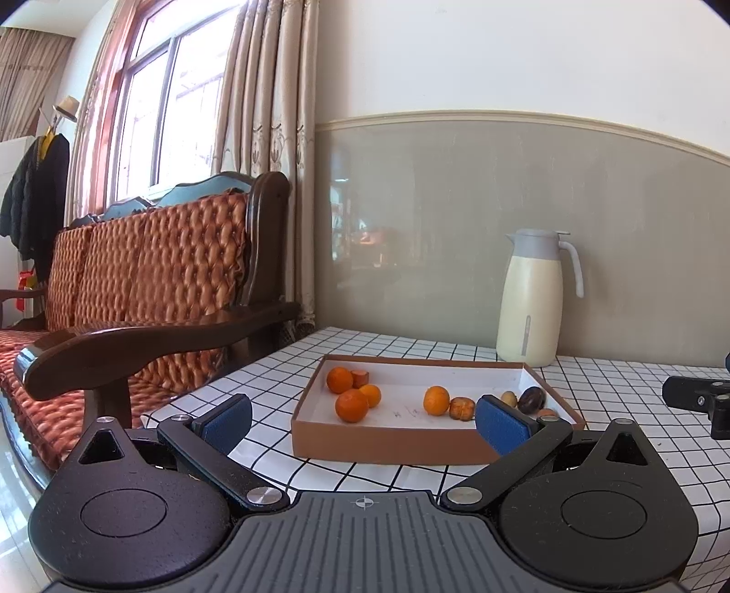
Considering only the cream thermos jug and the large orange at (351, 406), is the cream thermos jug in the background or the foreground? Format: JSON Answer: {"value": "the background"}
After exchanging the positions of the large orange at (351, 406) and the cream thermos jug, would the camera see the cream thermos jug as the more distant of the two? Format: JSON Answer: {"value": "no"}
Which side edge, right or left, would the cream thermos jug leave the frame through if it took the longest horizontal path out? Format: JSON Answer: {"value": "left"}
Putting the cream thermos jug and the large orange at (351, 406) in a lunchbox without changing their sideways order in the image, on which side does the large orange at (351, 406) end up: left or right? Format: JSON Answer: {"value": "left"}
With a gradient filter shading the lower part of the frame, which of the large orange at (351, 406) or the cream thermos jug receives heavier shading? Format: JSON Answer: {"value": "the large orange"}
